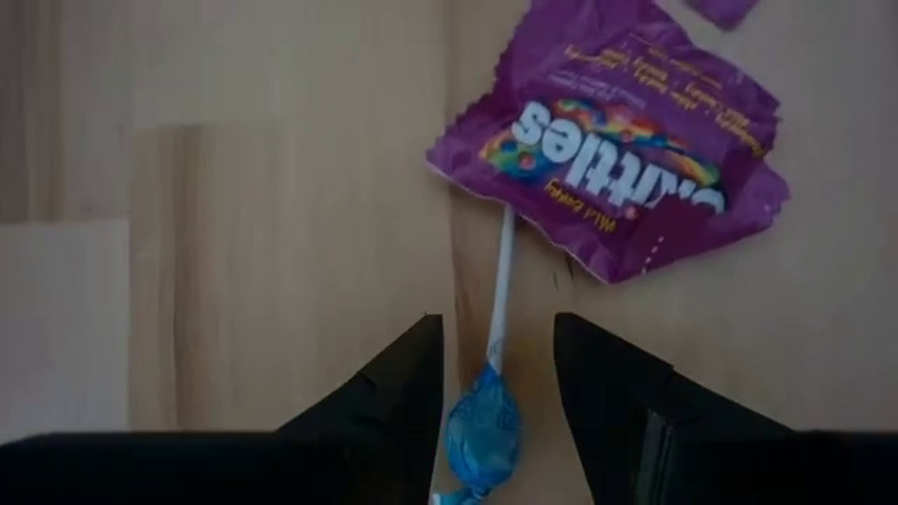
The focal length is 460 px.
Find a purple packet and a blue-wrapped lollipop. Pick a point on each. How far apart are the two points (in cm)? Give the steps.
Purple packet: pixel (618, 140), depth ≈ 11.3 cm
Blue-wrapped lollipop: pixel (484, 427), depth ≈ 10.9 cm
Gap across the image ≈ 7.8 cm
Depth gap = 11.3 - 10.9 = 0.4 cm
Distance = √(gap across the image² + depth gap²) = √(7.8² + 0.4²) = 7.8 cm
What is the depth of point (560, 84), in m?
0.116
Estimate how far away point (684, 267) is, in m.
0.121
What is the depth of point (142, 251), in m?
0.127
